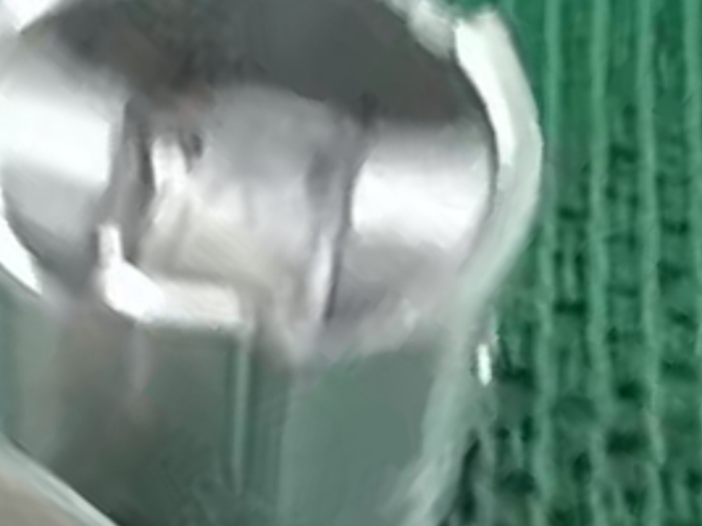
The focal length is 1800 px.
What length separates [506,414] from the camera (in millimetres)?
336

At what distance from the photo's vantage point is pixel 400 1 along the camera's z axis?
0.293m

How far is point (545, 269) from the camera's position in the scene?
1.170 feet

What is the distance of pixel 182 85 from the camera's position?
32.6 centimetres

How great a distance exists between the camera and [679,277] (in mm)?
361

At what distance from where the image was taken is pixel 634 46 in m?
0.398

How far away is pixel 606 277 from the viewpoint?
0.358m

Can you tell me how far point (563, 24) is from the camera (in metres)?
0.399
